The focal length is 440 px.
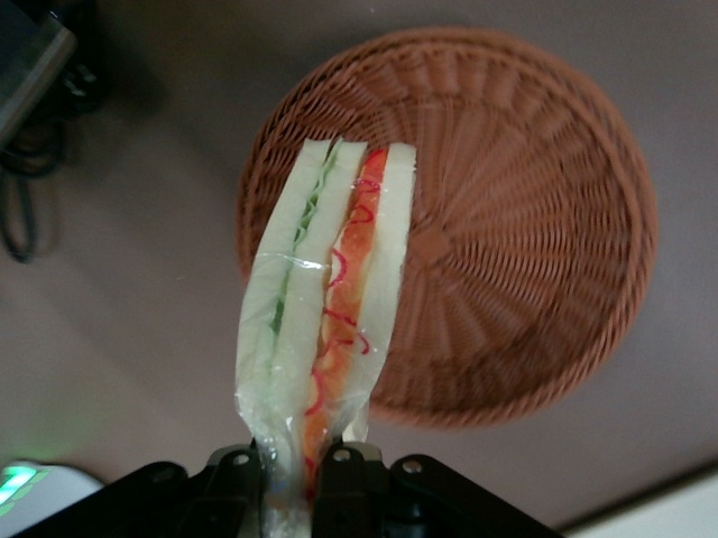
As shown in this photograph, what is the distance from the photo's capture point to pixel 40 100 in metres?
0.34

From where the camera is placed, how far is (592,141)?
275mm

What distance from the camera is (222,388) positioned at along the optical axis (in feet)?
1.52

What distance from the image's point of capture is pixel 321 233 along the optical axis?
0.16m

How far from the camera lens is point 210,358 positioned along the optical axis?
452mm

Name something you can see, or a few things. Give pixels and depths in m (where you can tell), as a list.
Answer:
- red-orange filling [349,275]: 0.156 m
- sandwich [320,296]: 0.151 m
- clear film [264,409]

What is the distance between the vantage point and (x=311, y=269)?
0.15 m

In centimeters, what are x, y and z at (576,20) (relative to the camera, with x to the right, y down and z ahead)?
(14.3, -16.9, 28.8)

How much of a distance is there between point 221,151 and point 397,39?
0.18 metres

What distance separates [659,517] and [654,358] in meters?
0.16

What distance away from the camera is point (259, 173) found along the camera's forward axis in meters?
0.32

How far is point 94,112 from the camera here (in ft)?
1.26

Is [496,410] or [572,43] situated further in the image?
[496,410]

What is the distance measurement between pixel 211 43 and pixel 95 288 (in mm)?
277

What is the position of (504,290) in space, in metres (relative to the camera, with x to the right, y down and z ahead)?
(0.113, 0.013, 0.345)

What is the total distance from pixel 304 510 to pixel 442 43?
0.27 meters

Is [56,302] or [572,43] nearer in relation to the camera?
[572,43]

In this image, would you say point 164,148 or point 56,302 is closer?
point 164,148
